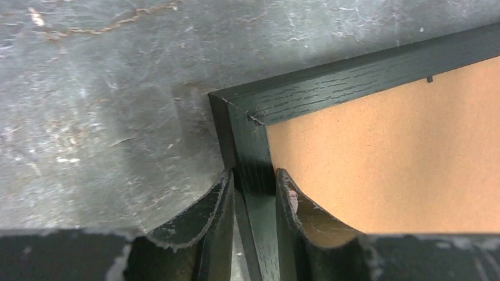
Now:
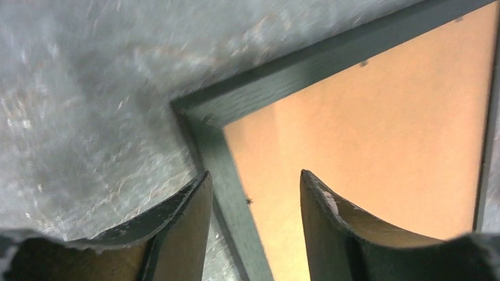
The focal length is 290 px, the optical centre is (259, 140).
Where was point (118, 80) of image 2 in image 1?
[171, 121]
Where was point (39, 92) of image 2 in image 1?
[92, 130]
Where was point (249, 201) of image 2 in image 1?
hidden
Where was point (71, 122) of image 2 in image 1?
[118, 162]
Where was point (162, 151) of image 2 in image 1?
hidden
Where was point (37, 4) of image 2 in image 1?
[104, 43]
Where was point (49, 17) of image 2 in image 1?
[114, 56]
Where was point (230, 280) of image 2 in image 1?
out of view
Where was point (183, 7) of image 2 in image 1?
[245, 50]
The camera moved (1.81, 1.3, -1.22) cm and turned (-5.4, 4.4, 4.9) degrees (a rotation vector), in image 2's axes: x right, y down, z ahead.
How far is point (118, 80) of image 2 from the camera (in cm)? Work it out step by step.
Match in image 1: (171, 121)
Lens distortion: small
Without the rotation = (171, 121) rotated by (5.4, -4.4, -4.9) degrees = (143, 101)
Parallax in x = 143 - 118 = 25 px
Pixels from centre = 143 - 259 = -116 px
Depth = (focal length * move right - pixels from centre * move ahead) / parallax = (290 * 1.81 - (-116) * (-1.22)) / 25 = (524.9 - 141.52) / 25 = 383.38 / 25 = 15.3 cm
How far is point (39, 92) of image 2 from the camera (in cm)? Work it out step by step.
Match in image 1: (92, 130)
Lens distortion: small
Without the rotation = (92, 130) rotated by (5.4, -4.4, -4.9) degrees = (58, 117)
Parallax in y = 117 - 92 = 25 px
Pixels from centre = 117 - 140 = -23 px
Depth = (focal length * move down - pixels from centre * move ahead) / parallax = (290 * 1.3 - (-23) * (-1.22)) / 25 = (377 - 28.06) / 25 = 348.94 / 25 = 14.0 cm
